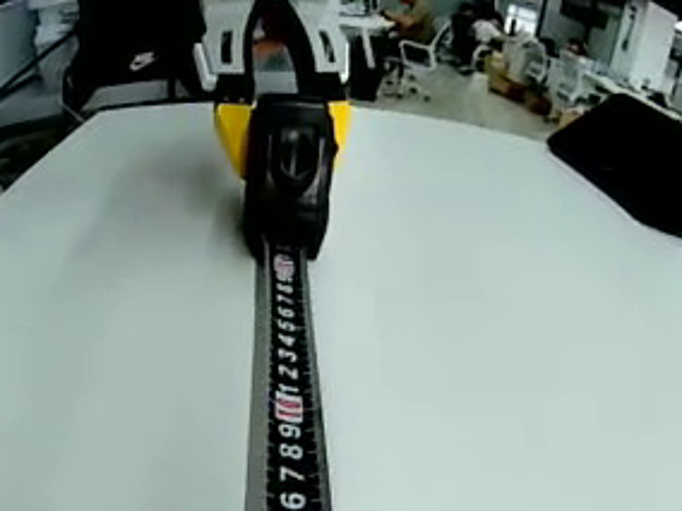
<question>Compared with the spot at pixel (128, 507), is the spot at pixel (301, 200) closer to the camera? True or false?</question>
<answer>false</answer>
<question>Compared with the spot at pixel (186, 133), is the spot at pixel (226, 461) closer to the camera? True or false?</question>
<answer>true</answer>
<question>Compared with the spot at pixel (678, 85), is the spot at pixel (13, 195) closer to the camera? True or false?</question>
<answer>true</answer>
